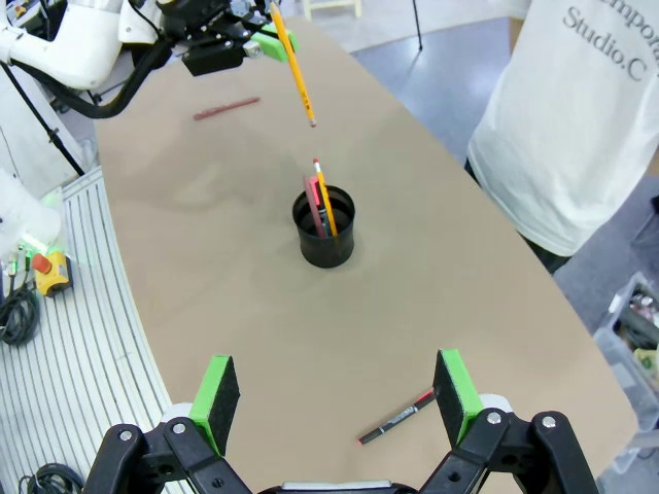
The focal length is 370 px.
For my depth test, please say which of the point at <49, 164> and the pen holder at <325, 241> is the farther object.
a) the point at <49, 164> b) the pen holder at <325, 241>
a
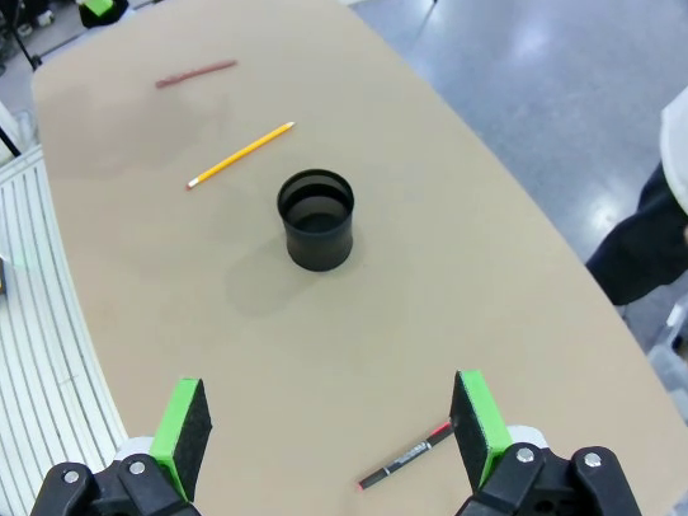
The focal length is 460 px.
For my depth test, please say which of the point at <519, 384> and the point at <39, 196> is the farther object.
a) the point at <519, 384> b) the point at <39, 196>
b
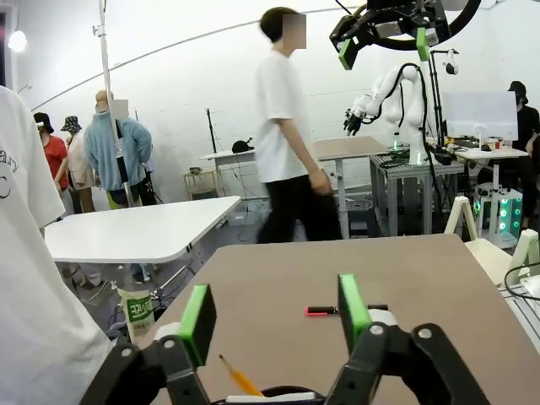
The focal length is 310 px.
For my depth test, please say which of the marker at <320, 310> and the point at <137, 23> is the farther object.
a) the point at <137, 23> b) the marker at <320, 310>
a
